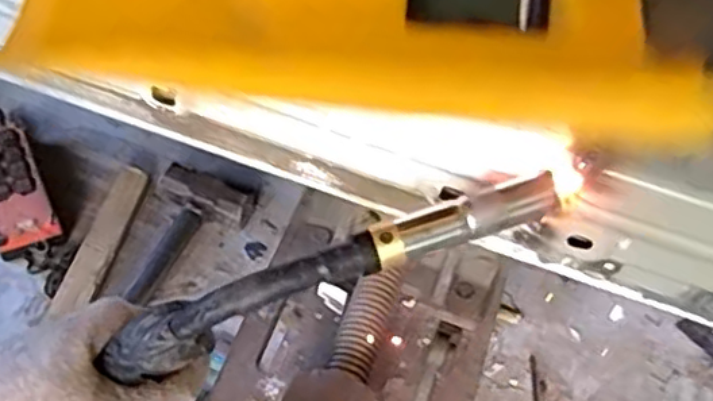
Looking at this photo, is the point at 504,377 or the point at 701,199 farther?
the point at 504,377

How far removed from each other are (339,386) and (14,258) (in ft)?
1.71

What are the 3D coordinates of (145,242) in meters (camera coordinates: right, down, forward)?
(-0.234, 0.046, 0.872)

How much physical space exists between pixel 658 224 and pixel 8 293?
660 millimetres

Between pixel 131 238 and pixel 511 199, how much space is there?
0.57 meters

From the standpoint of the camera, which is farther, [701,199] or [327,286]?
[327,286]

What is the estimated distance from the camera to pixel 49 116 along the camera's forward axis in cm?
96.0

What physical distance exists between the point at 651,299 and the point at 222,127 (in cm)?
27.9

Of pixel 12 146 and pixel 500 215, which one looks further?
pixel 12 146

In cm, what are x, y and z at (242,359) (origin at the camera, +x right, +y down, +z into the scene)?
(-7.9, 11.1, 54.7)

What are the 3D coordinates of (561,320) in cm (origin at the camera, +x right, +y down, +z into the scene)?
(22.2, 13.3, 89.7)

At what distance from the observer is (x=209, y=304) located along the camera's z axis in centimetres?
39.9

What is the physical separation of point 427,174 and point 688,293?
6.52 inches

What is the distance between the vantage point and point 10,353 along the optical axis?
0.41m

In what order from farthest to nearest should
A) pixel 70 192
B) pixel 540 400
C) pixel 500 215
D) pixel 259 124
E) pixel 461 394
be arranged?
1. pixel 70 192
2. pixel 540 400
3. pixel 461 394
4. pixel 259 124
5. pixel 500 215

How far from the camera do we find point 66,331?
426 mm

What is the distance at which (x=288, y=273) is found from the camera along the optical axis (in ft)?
1.30

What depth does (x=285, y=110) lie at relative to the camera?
458 mm

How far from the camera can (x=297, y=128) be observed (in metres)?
0.47

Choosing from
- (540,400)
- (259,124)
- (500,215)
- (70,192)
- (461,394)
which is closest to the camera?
(500,215)

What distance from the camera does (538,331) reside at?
0.88 metres

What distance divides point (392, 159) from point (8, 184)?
0.56 meters

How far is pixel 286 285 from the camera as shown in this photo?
0.39 meters
